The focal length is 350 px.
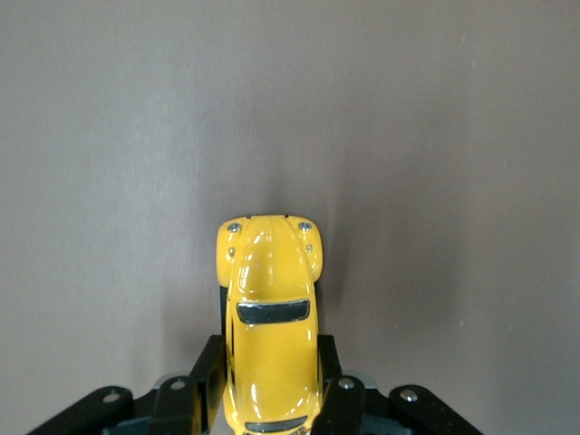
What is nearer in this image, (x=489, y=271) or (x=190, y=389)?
(x=190, y=389)

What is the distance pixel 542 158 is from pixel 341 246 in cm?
11.6

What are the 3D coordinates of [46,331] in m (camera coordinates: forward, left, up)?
(0.162, 0.114, -0.051)

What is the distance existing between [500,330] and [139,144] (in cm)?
20.5

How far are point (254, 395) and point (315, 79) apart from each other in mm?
143

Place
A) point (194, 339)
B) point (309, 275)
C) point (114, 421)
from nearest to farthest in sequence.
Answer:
1. point (114, 421)
2. point (309, 275)
3. point (194, 339)

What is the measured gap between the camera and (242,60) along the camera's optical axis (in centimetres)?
16.4

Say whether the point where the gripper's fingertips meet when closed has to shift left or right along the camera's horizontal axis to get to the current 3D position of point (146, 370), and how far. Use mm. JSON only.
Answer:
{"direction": "left", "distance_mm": 60}

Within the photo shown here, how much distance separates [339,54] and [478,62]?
7.1cm

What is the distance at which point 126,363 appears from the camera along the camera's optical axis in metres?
0.17

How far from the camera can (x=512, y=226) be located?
182 mm

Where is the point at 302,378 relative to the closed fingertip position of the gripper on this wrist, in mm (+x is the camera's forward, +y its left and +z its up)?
(-23, -14, -1)

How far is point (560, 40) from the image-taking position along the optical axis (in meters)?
0.18

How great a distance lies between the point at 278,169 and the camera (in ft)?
0.55

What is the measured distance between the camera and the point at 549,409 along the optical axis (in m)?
0.19

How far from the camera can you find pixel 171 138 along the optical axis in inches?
6.42

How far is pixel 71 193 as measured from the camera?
160 millimetres

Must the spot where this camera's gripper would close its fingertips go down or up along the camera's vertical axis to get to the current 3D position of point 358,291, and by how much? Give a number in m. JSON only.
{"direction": "up", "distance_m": 0.027}

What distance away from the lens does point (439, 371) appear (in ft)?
0.60

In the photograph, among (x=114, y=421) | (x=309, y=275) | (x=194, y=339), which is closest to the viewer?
(x=114, y=421)

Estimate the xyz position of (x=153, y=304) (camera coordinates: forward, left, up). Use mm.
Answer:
(166, 66, -39)

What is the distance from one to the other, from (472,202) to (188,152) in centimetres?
14.3

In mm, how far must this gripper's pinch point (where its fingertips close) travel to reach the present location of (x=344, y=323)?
39

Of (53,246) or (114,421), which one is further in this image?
(53,246)

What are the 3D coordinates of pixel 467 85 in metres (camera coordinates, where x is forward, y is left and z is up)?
(0.175, -0.088, 0.068)

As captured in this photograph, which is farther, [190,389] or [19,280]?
[19,280]

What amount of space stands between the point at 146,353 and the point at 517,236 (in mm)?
196
